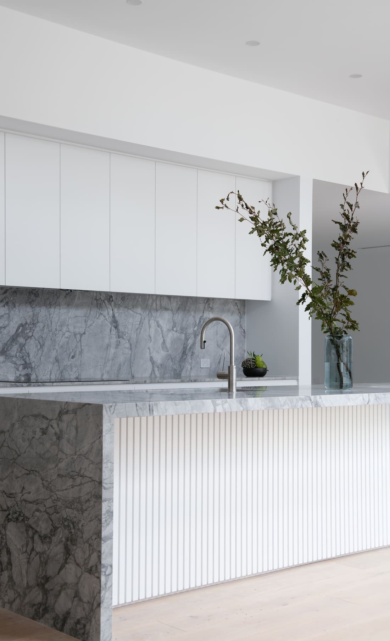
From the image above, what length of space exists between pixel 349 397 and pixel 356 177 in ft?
11.1

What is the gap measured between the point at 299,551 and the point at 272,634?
839mm

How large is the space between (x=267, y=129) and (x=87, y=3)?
1.74 metres

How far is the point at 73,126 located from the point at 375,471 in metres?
2.61

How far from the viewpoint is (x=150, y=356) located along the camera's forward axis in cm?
539

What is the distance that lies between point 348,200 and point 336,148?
0.75 meters

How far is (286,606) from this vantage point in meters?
2.68

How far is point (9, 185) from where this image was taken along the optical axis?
14.1ft

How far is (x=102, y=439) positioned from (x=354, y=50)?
3.43 m

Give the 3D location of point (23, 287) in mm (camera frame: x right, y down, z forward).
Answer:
(-1102, -210, 4605)

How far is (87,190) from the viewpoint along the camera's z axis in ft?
15.2

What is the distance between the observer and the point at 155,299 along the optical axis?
544 cm

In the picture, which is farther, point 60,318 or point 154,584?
point 60,318

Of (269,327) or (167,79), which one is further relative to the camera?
(269,327)

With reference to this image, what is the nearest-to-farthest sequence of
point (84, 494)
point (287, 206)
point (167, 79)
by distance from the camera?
point (84, 494) < point (167, 79) < point (287, 206)

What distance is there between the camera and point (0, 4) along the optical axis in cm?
397

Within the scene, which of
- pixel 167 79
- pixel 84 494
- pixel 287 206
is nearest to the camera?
pixel 84 494

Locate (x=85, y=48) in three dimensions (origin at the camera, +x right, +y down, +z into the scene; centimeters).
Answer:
(-66, -164, 433)

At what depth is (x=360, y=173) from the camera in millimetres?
5840

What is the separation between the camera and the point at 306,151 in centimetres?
548

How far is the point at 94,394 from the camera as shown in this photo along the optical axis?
2.73 m

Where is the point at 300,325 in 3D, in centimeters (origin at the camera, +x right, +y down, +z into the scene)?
(81, 4, 546)
